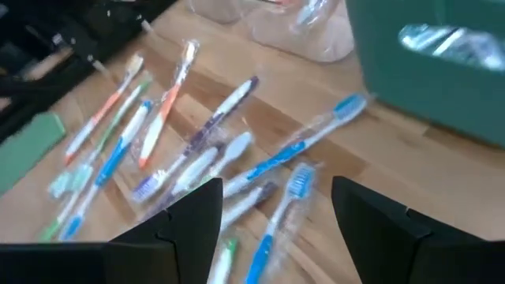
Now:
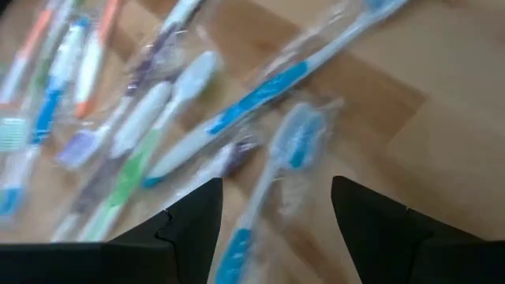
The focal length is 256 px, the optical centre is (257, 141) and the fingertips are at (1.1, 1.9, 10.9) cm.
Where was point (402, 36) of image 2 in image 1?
[354, 134]
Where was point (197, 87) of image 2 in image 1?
[239, 152]
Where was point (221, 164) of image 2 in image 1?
[252, 199]
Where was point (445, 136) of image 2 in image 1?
[379, 183]
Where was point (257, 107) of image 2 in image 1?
[276, 165]
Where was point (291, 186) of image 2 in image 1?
[297, 211]
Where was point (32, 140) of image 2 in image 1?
[96, 183]
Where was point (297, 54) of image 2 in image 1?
[299, 137]
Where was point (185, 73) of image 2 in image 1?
[231, 143]
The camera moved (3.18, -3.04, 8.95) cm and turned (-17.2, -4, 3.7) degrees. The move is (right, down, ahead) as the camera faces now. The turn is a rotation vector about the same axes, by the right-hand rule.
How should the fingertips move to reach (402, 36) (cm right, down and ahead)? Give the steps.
In image 1: (354, 134)
Lens distortion: small
Without the rotation = (354, 134) rotated by (17.2, 4, -3.7) degrees = (378, 45)
Disparity in x = 378 - 402 = -24 px
Pixels from centre = 378 - 257 = 121 px
Depth = (focal length * move right - pixels from centre * move ahead) / disparity = (256 * 3.18 - 121 * 8.95) / (-24) = (814.08 - 1082.95) / (-24) = -268.87 / (-24) = 11.2 cm
Right of the camera = (x - centre x) * depth / focal length = (402 - 257) * 11.2 / 256 = 6.3 cm
Down from the camera = (y - centre y) * depth / focal length = (36 - 141) * 11.2 / 256 = -4.6 cm
From the fingertips = (right, down, depth) - fingertips = (6.3, -4.6, 11.2) - (1.1, 1.9, 10.9) = (5.2, -6.5, 0.3) cm
Between the fingers? no
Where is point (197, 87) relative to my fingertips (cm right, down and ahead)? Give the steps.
In image 1: (239, 152)
Lens distortion: small
Without the rotation = (239, 152) rotated by (17.2, 4, -3.7) degrees = (255, 74)
Disparity in x = 255 - 197 = 58 px
Pixels from centre = 255 - 257 = -2 px
Depth = (focal length * move right - pixels from centre * move ahead) / disparity = (256 * 3.18 - (-2) * 8.95) / 58 = (814.08 - (-17.9)) / 58 = 831.98 / 58 = 14.3 cm
Right of the camera = (x - centre x) * depth / focal length = (197 - 257) * 14.3 / 256 = -3.4 cm
Down from the camera = (y - centre y) * depth / focal length = (87 - 141) * 14.3 / 256 = -3.0 cm
From the fingertips = (right, down, depth) - fingertips = (-3.4, -3.0, 14.3) - (1.1, 1.9, 10.9) = (-4.5, -4.9, 3.4) cm
Between the fingers? no
